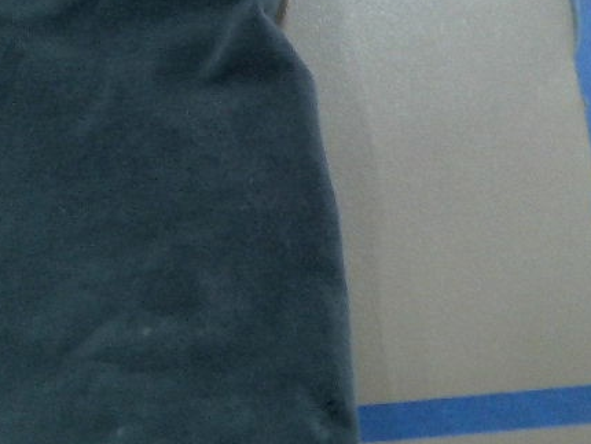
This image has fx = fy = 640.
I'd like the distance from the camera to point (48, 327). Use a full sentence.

The photo places point (48, 327) at a depth of 7.3 inches.

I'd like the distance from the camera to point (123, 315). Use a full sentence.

The photo places point (123, 315) at a depth of 7.2 inches.

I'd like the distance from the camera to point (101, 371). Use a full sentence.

The photo places point (101, 371) at a depth of 7.1 inches.

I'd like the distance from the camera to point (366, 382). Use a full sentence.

The photo places point (366, 382) at a depth of 7.1 inches.

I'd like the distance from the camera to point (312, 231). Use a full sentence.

The photo places point (312, 231) at a depth of 7.1 inches.

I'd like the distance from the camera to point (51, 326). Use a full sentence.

The photo places point (51, 326) at a depth of 7.3 inches.

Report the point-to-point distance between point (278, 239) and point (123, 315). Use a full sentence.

Point (278, 239) and point (123, 315) are 1.9 inches apart.

